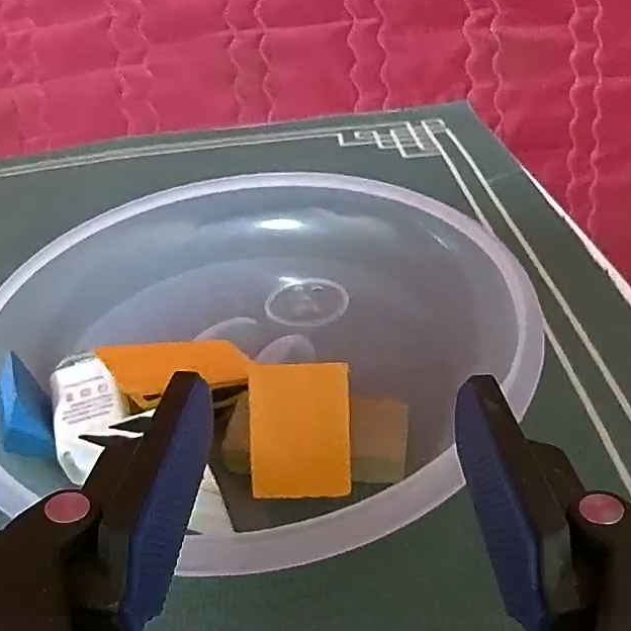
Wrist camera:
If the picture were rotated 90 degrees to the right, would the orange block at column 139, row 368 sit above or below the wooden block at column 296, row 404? Above.
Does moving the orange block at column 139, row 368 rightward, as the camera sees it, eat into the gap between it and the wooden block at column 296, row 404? Yes.
